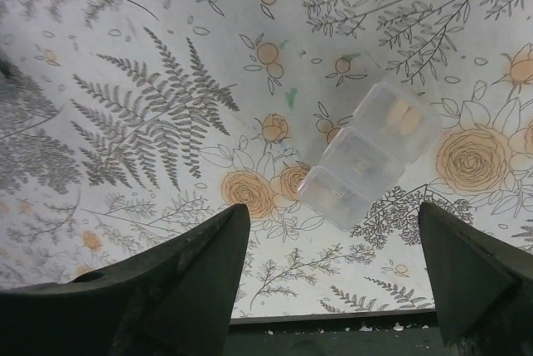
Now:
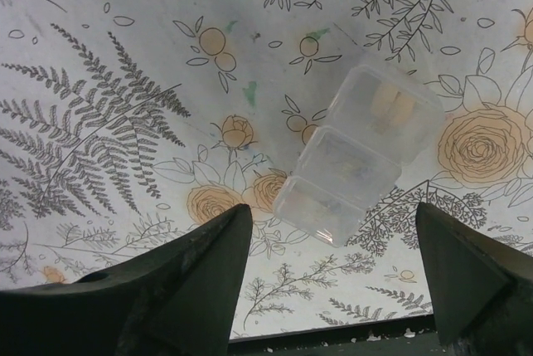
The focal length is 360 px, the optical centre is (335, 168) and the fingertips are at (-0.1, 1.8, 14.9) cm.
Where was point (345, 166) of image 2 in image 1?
[361, 161]
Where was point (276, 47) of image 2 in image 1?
[317, 63]
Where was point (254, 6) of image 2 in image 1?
[304, 30]
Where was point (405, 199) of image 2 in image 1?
[405, 199]
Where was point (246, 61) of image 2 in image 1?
[291, 72]
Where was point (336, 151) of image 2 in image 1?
[355, 149]
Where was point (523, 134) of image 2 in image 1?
[506, 153]
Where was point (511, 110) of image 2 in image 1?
[497, 132]
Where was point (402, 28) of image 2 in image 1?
[416, 59]
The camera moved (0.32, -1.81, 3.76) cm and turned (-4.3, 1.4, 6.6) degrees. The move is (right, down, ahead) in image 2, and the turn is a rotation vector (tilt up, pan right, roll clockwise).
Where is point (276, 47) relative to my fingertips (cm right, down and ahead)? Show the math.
Same point in image 1: (317, 63)
Lens distortion: small
Without the rotation = (317, 63) rotated by (4.3, -1.4, -6.6) degrees = (294, 36)
Shift in x = 294 - 276 = 18 px
Pixels from centre = 294 - 335 = -41 px
Depth = (focal length · move right - pixels from centre · move ahead) / shift = (360 · 0.32 - (-41) · 3.76) / 18 = (115.2 - (-154.16)) / 18 = 269.36 / 18 = 15.0 cm
Right of the camera = (x - centre x) · depth / focal length = (276 - 335) · 15.0 / 360 = -2.5 cm
Down from the camera = (y - centre y) · depth / focal length = (47 - 168) · 15.0 / 360 = -5.0 cm
Offset = (right, down, depth) - fingertips = (-2.5, -5.0, 15.0) - (-0.1, 1.8, 14.9) = (-2.4, -6.8, 0.1) cm
Between the fingers? no
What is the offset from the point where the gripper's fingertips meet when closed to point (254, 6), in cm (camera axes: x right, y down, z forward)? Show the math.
Same point in image 1: (304, 30)
Lens distortion: small
Without the rotation = (304, 30) rotated by (4.3, -1.4, -6.6) degrees = (276, 3)
Shift in x = 276 - 254 = 22 px
Pixels from centre = 276 - 335 = -59 px
Depth = (focal length · move right - pixels from centre · move ahead) / shift = (360 · 0.32 - (-59) · 3.76) / 22 = (115.2 - (-221.84)) / 22 = 337.04 / 22 = 15.3 cm
Right of the camera = (x - centre x) · depth / focal length = (254 - 335) · 15.3 / 360 = -3.4 cm
Down from the camera = (y - centre y) · depth / focal length = (6 - 168) · 15.3 / 360 = -6.9 cm
Offset = (right, down, depth) - fingertips = (-3.4, -6.9, 15.3) - (-0.1, 1.8, 14.9) = (-3.3, -8.7, 0.4) cm
Between the fingers? no
